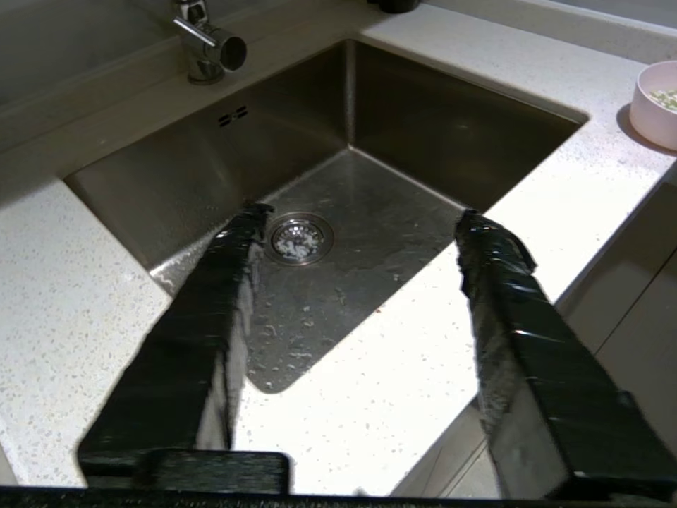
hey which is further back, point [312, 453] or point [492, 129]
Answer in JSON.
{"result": "point [492, 129]"}
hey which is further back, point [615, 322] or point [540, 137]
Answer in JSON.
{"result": "point [615, 322]"}
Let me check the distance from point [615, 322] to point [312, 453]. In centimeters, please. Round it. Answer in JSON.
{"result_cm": 60}
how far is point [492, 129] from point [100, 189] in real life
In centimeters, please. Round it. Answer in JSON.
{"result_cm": 53}
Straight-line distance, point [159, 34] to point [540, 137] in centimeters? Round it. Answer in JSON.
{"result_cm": 53}
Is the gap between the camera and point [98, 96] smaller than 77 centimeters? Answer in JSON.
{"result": true}
